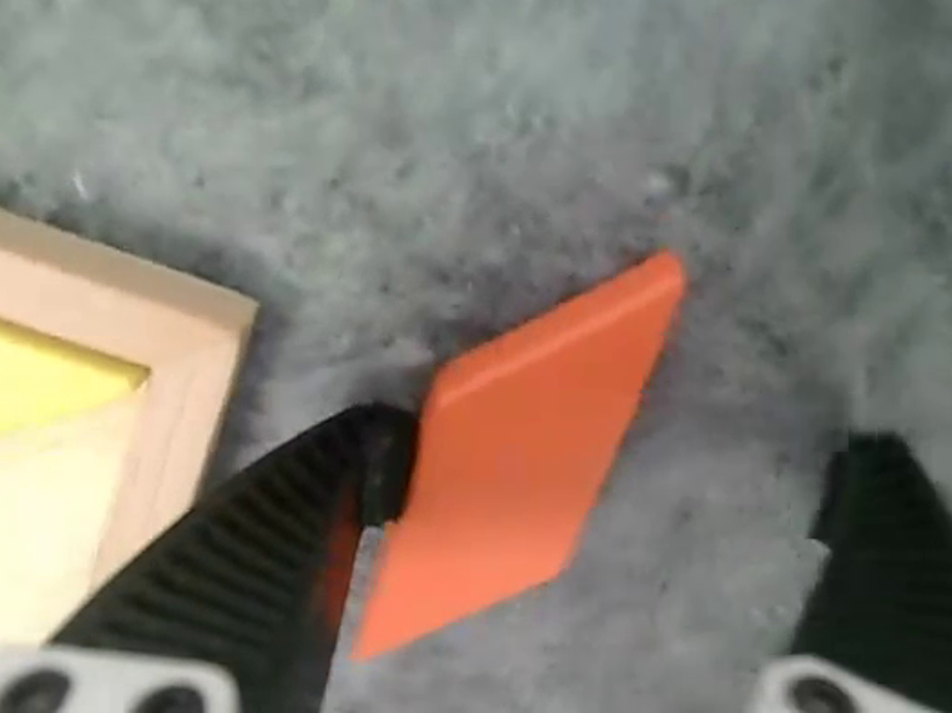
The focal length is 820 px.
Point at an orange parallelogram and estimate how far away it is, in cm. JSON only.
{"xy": [528, 414], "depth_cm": 10.6}
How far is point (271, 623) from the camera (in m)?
0.083
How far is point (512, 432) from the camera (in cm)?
10.8
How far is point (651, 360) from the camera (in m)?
0.103
